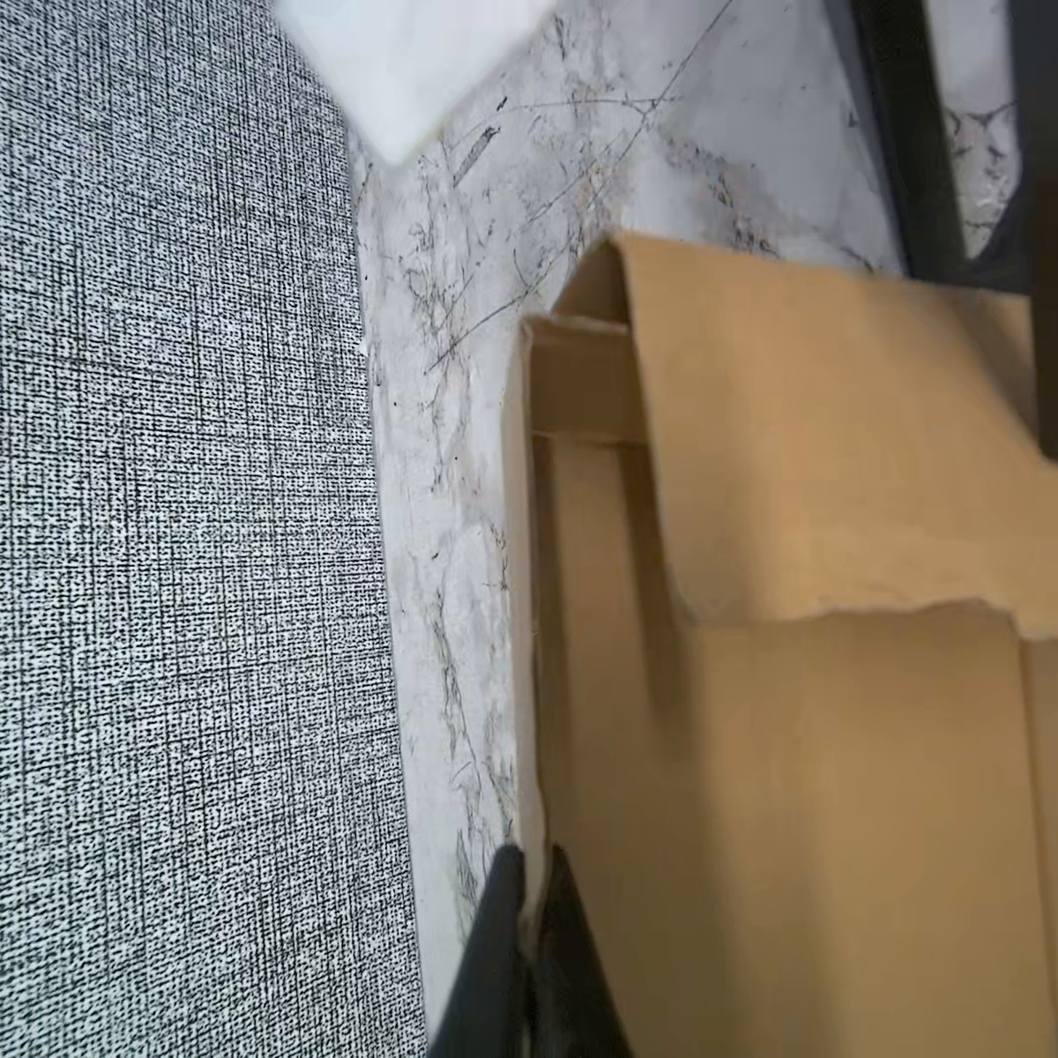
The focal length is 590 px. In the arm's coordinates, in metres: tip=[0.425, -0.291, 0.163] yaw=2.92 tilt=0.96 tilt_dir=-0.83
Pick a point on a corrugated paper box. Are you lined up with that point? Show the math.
Corrugated paper box: pixel (902, 795)
Going straight down, the gripper lands at: (876, 714)
Offset right in the picture ~ 0.018 m
Offset up in the picture ~ -0.010 m
Picture right, in the arm's axes = (cos(yaw), sin(yaw)) = (cos(2.92), sin(2.92)) = (-0.976, 0.220)
Picture up, in the arm's axes = (-sin(yaw), cos(yaw)) = (-0.220, -0.976)
Move = offset right * picture right + offset up * picture up = 0.018 * (-0.976, 0.220) + (-0.010) * (-0.220, -0.976) = (-0.015, 0.014) m
Target = tip + move = (0.425, -0.291) + (-0.015, 0.014) = (0.410, -0.277) m
Length of the move = sqrt((-0.015)**2 + 0.014**2) = 0.021 m
Lined up (within 0.02 m)? 0.021 >= 0.02, so no
